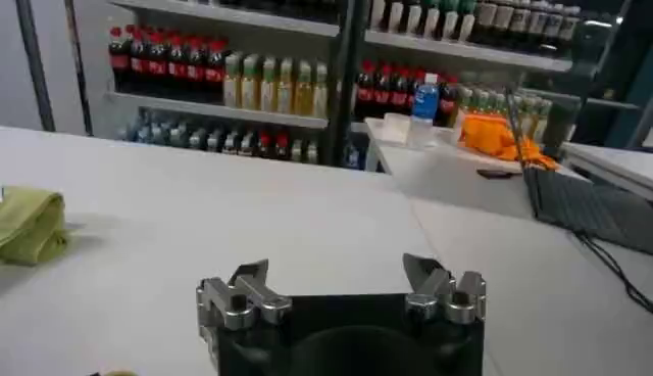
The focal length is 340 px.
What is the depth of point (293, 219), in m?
0.509
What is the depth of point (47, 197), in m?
0.355
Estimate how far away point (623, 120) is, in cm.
242.2
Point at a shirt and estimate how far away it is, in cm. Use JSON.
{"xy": [31, 225], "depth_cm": 34.3}
